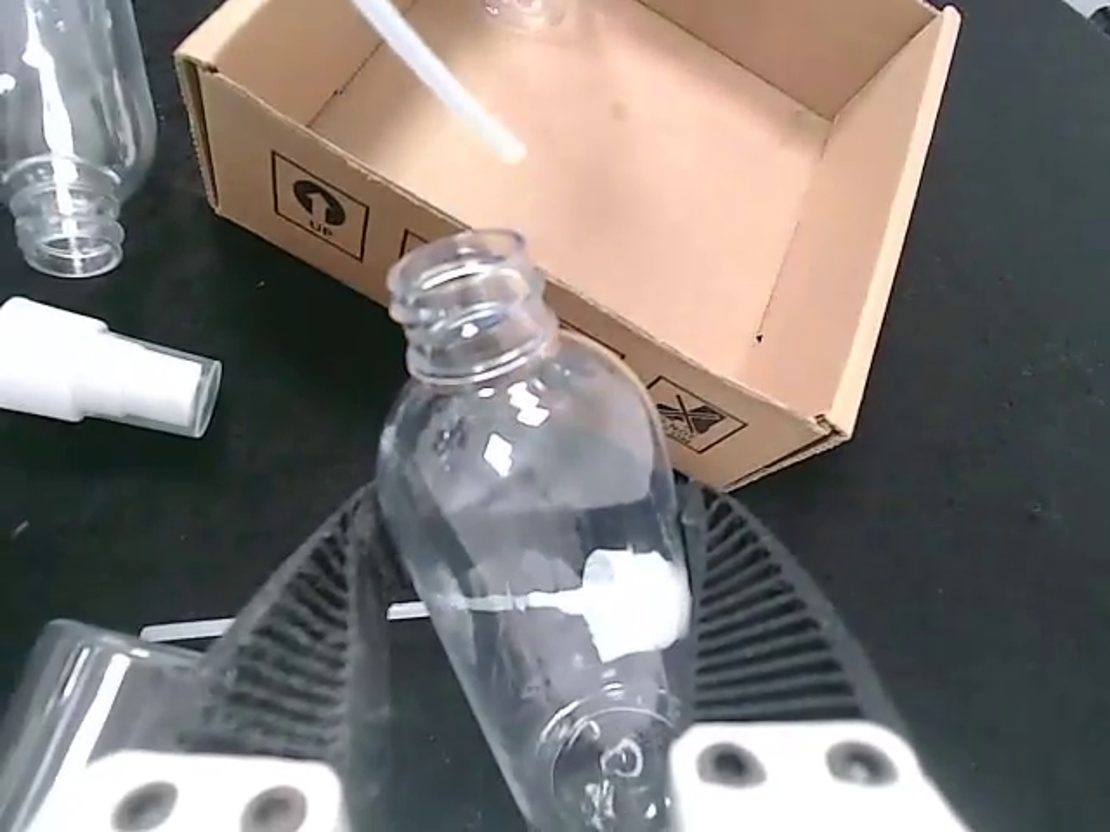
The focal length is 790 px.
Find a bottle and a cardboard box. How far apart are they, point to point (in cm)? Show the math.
Bottle: pixel (541, 536), depth ≈ 10.5 cm
Cardboard box: pixel (711, 191), depth ≈ 24.1 cm
Gap in the image plane ≈ 9.8 cm
Depth gap = 24.1 - 10.5 = 13.6 cm
Straight-line distance = √(gap in the image plane² + depth gap²) = √(9.8² + 13.6²) = 16.8 cm
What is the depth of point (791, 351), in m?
0.199
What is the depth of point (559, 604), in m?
0.108
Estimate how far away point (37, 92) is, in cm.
16.4
